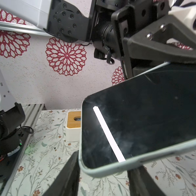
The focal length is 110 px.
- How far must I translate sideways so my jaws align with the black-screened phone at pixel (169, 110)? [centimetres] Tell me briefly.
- Should be 4.8 centimetres right.
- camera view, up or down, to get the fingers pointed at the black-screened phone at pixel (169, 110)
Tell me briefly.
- That's a move up.
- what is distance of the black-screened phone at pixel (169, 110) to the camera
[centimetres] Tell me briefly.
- Around 8.1 centimetres.
